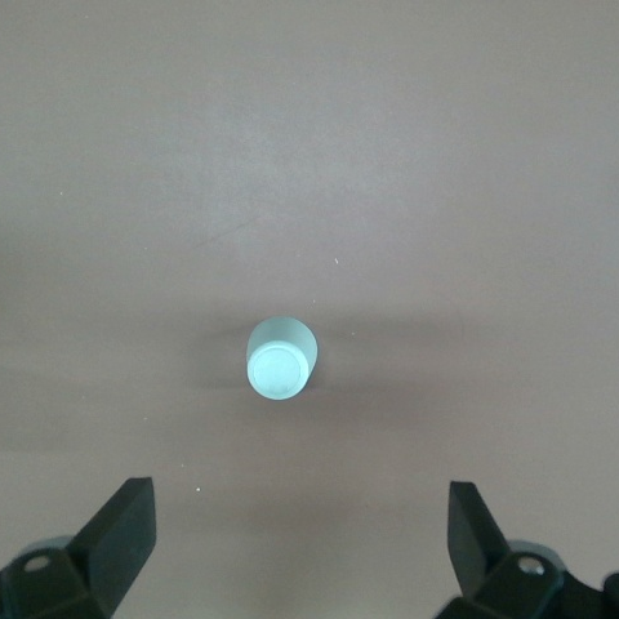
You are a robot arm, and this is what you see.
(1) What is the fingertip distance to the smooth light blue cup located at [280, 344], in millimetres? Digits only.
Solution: 290
